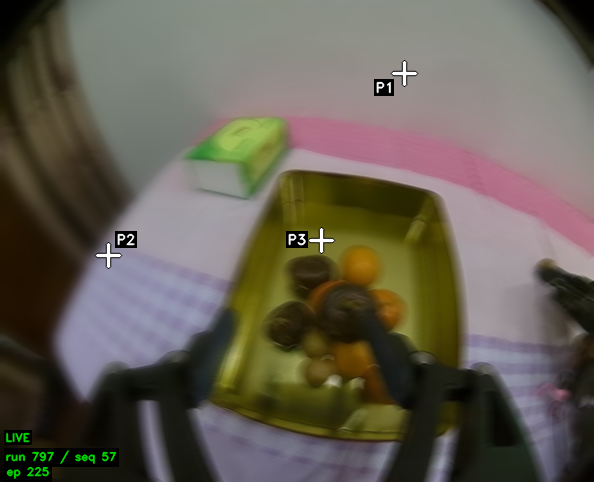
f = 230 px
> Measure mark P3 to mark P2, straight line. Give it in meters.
0.303 meters
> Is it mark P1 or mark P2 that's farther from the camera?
mark P1
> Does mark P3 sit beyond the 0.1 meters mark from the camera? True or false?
true
